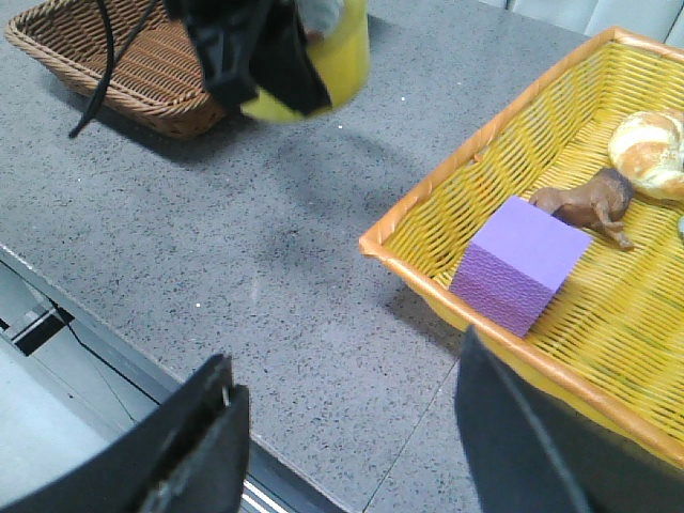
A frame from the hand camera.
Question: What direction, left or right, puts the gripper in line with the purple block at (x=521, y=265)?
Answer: right

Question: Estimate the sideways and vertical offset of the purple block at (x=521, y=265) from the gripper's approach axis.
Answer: 10.8 centimeters to the right, 5.6 centimeters down

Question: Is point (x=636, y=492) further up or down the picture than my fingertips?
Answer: down

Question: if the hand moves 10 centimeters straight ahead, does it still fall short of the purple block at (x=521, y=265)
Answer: yes

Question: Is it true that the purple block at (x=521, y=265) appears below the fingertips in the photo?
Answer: no

